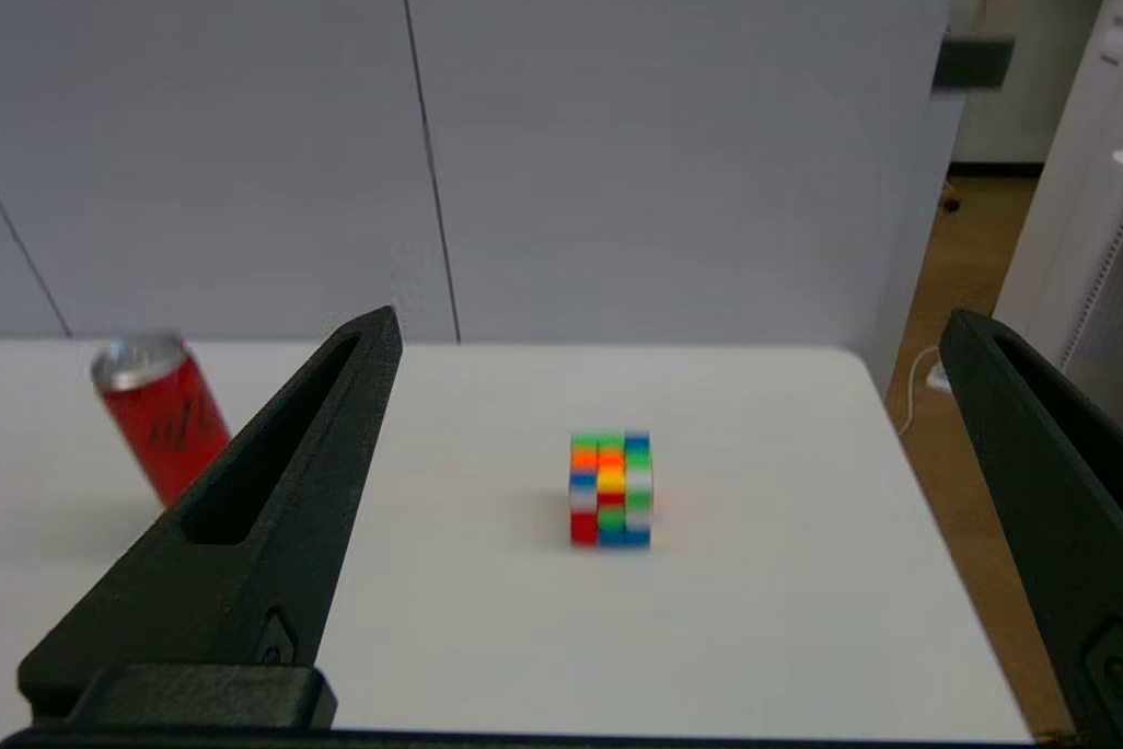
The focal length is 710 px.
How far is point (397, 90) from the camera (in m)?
0.579
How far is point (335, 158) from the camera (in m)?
0.614
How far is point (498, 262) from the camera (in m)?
0.668
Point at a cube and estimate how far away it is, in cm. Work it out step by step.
Pixel: (613, 474)
Opposite edges: (611, 430), (611, 546)
Size in pixels = 546 - 430 = 116 px
Actual size ≈ 8.3 cm
Depth = focal length * actual size / size in pixels = 710 * 8.3 / 116 = 50.8 cm
